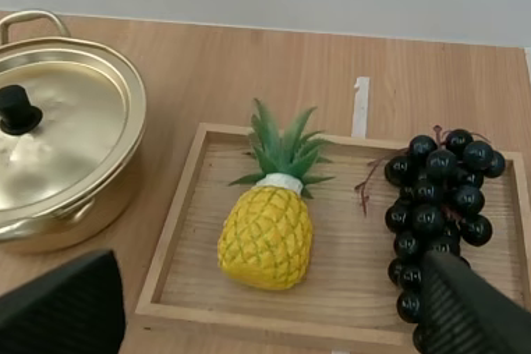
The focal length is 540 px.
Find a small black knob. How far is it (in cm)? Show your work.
Position in the image: (20, 116)
Opposite edges: (4, 86), (27, 131)
Span in the image = √((27 - 4)² + (131 - 86)²) = 51 px
Physical span ≈ 3.3 cm
Depth = focal length × physical span / span in the image = 540 × 3.3 / 51 = 34.9 cm
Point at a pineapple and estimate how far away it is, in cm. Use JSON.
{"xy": [268, 227], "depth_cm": 33.7}
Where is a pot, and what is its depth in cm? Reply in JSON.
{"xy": [27, 167], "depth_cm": 35.4}
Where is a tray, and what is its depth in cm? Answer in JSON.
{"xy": [339, 310], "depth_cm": 36.4}
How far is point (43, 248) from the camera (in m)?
0.383
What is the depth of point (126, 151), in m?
0.365
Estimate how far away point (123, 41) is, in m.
0.543
